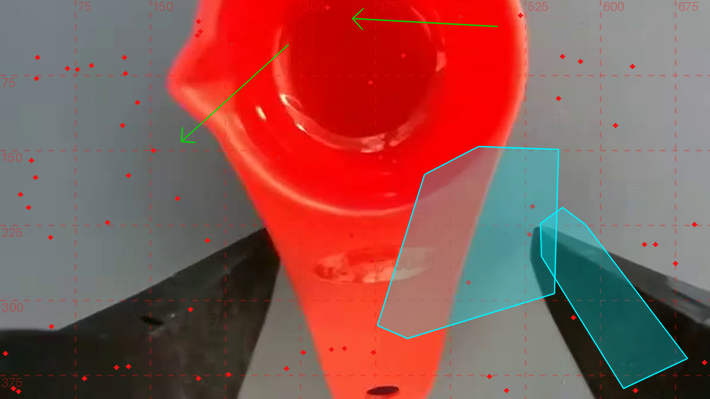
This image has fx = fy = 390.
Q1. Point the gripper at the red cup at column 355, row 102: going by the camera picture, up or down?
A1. up

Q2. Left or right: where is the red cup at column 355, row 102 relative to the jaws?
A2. left

